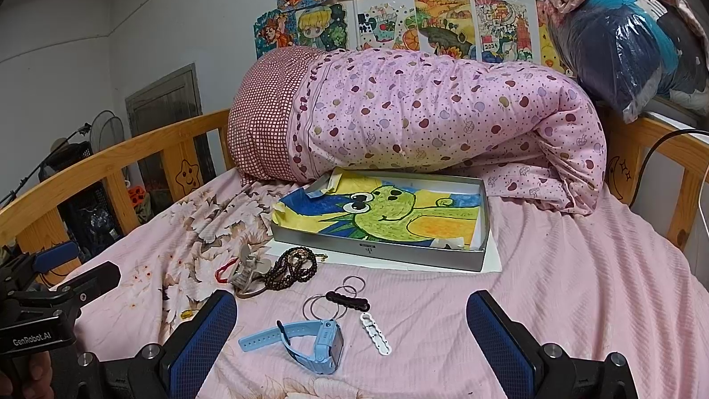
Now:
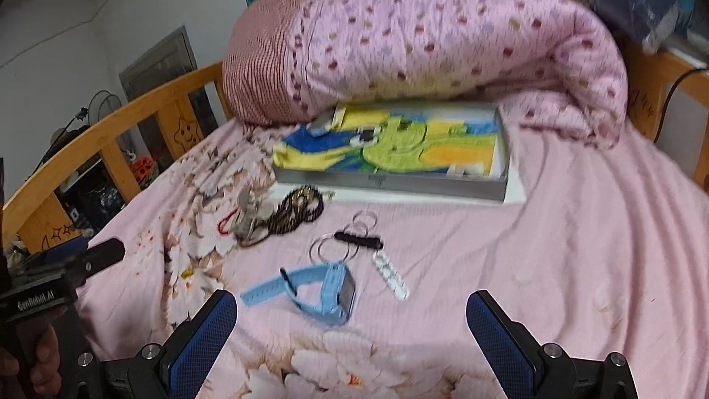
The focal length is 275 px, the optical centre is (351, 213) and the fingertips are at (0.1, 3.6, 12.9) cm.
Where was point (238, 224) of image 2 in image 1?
[237, 276]
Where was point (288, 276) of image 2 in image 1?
[284, 327]
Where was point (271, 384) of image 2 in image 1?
out of view
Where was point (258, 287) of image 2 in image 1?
[255, 335]
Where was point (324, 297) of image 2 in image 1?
[317, 348]
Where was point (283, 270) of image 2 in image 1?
[279, 322]
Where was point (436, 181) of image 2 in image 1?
[420, 250]
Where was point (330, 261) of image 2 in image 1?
[322, 319]
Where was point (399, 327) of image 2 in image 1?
[382, 379]
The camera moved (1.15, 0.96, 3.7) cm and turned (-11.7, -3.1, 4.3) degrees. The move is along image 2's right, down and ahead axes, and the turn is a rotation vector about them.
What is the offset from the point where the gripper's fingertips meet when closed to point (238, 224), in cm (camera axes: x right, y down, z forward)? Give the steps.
In image 1: (237, 276)
Lens distortion: too large to triangulate
Depth ≈ 34.4 cm
Right of the camera ≈ -15.1 cm
Down from the camera ≈ 1.4 cm
Offset = (right, down, depth) − fingertips = (-15.1, 1.4, 34.4) − (0.1, 3.6, 12.9) = (-15.2, -2.2, 21.5) cm
Would the fingertips close on that exact spot? no
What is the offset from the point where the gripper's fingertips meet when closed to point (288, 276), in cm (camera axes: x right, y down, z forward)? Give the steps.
In image 1: (284, 327)
Lens distortion: too large to triangulate
Depth ≈ 25.9 cm
Right of the camera ≈ -6.2 cm
Down from the camera ≈ 6.1 cm
Offset = (right, down, depth) − fingertips = (-6.2, 6.1, 25.9) − (0.1, 3.6, 12.9) = (-6.3, 2.5, 13.0) cm
Would the fingertips close on that exact spot? no
